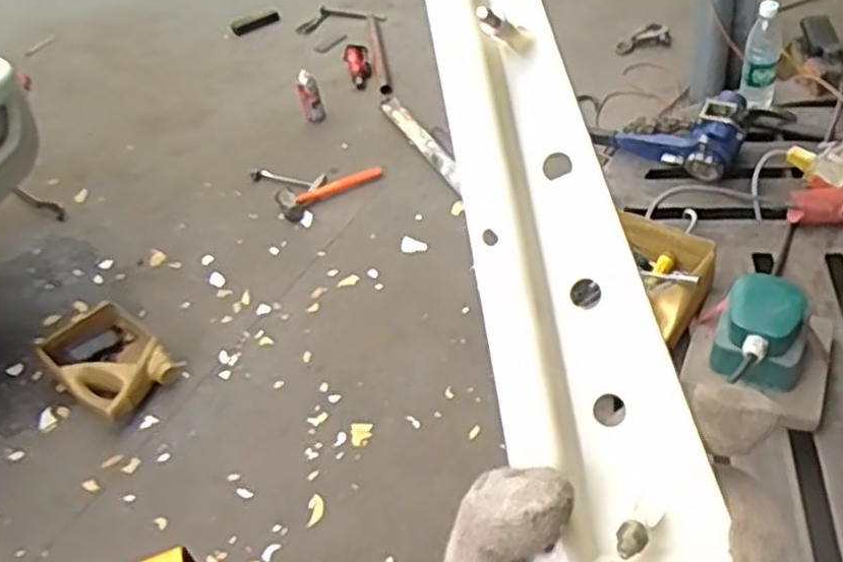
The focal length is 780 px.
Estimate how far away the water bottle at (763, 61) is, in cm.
153.2
